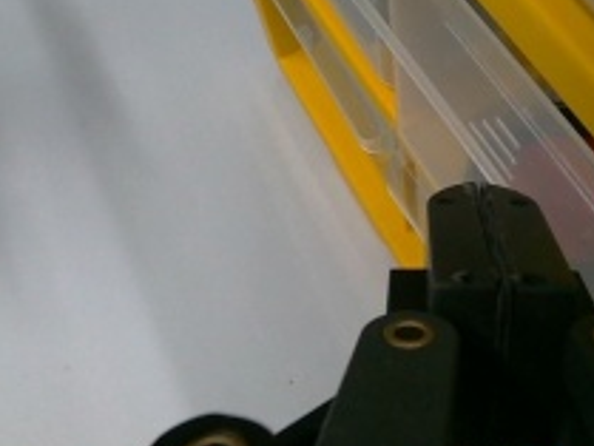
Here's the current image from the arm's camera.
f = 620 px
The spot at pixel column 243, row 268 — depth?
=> Around 31.5 centimeters
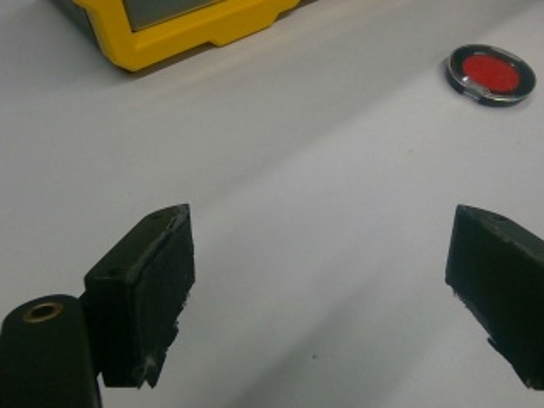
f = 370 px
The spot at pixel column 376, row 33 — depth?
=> Around 29.6 centimeters
